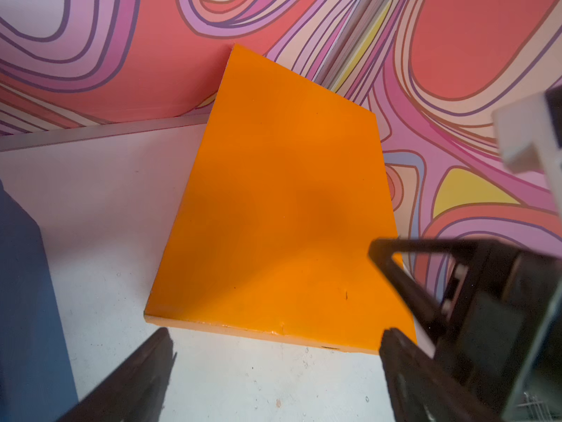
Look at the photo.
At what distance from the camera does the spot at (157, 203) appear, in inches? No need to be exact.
About 12 inches.
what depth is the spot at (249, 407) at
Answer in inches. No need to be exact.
About 10 inches.
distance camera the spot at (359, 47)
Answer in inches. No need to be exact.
About 18 inches.
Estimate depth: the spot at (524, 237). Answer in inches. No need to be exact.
About 14 inches.
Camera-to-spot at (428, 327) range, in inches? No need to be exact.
About 6 inches.
